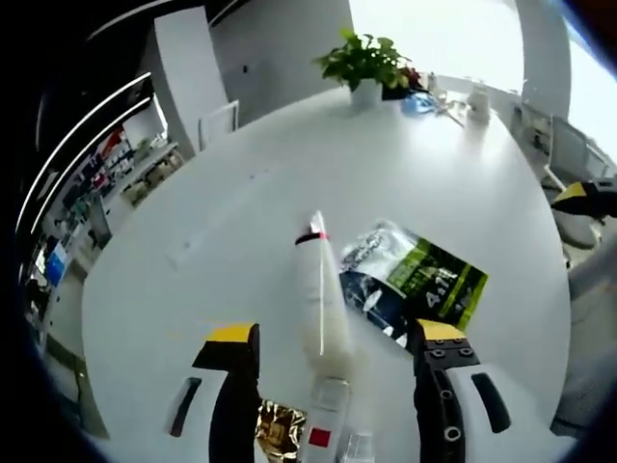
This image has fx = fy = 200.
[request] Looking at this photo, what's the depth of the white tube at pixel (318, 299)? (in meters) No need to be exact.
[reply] 0.16 meters
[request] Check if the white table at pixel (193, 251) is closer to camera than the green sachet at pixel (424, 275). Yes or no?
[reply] no
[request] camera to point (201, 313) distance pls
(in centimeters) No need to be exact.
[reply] 21 centimeters
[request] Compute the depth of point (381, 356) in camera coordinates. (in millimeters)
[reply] 156 millimeters
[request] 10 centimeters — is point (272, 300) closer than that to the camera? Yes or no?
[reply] no
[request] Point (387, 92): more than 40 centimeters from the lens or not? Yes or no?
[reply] yes
